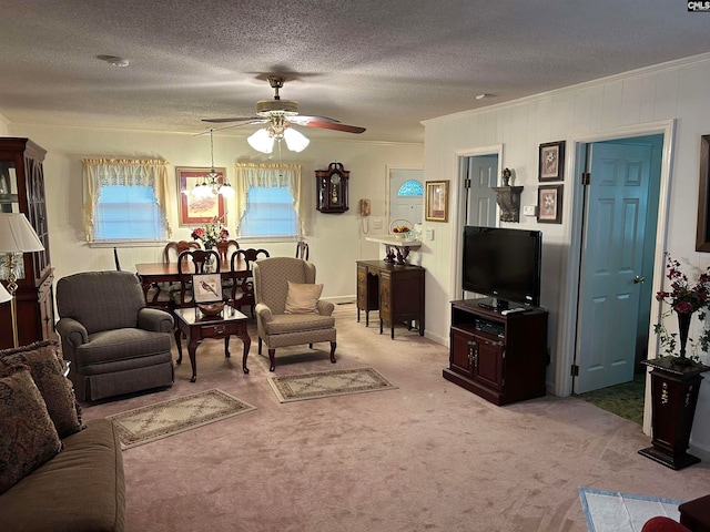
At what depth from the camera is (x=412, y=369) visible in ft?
16.4

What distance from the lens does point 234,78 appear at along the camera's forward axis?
3766 mm

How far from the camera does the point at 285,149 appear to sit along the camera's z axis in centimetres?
741

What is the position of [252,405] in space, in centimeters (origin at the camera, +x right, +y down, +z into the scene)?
(-80, 109, 413)

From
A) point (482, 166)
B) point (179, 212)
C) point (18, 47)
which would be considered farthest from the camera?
point (179, 212)

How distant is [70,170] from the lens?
6.45 m

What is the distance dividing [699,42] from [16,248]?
4042 mm

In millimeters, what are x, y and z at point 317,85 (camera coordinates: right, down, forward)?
(-283, -1371, 4012)

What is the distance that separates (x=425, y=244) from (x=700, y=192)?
3158 mm

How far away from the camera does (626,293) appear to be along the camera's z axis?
4.48 meters

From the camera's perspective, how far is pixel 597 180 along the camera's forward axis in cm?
411

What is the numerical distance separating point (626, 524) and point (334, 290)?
574 centimetres

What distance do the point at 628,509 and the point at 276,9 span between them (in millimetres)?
3054

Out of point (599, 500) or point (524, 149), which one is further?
point (524, 149)

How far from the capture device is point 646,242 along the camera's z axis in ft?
15.9

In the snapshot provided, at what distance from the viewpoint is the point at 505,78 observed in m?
3.72

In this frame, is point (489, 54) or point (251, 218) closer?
point (489, 54)

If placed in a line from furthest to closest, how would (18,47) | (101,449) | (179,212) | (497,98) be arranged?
(179,212)
(497,98)
(18,47)
(101,449)

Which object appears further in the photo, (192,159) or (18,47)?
(192,159)

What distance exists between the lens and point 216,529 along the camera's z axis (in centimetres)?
260

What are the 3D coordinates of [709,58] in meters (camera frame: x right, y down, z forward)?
(2.09, -1.23, 3.11)

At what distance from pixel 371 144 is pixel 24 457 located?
256 inches

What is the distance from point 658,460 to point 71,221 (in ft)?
21.4
